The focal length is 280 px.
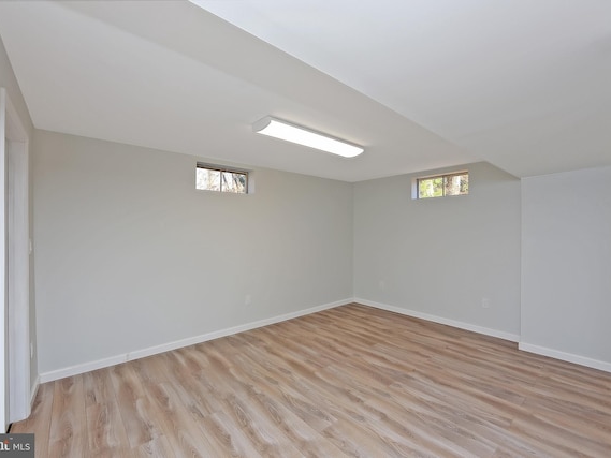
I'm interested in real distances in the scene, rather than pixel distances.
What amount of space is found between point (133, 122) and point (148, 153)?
0.83 meters

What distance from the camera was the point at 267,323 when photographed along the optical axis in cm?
434

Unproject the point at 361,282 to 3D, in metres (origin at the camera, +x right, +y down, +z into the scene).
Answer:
(1.09, 1.05, 5.58)

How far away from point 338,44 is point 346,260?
15.0 feet

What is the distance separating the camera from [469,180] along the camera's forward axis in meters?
4.15

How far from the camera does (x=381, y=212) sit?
5211 mm

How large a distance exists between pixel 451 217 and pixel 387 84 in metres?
3.28

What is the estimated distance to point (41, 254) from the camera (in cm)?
266

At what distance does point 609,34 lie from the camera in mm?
1175

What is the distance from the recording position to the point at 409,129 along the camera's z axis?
2.63 m

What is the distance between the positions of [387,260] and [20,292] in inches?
185

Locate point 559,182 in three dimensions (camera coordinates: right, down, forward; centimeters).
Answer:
(293, -53, 329)

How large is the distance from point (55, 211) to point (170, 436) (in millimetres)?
2304

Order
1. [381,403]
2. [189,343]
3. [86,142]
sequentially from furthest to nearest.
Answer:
[189,343], [86,142], [381,403]

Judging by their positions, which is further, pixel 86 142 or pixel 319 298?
pixel 319 298

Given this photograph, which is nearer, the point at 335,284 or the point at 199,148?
the point at 199,148

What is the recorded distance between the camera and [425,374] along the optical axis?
2858 millimetres

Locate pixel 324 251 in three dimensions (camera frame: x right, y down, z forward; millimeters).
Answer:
(354, 414, 5225)

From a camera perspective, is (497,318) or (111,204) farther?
(497,318)

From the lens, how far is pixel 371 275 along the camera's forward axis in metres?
5.41

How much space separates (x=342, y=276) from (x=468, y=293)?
2155 millimetres

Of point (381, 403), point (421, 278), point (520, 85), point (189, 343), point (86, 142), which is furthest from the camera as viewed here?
point (421, 278)

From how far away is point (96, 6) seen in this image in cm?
112
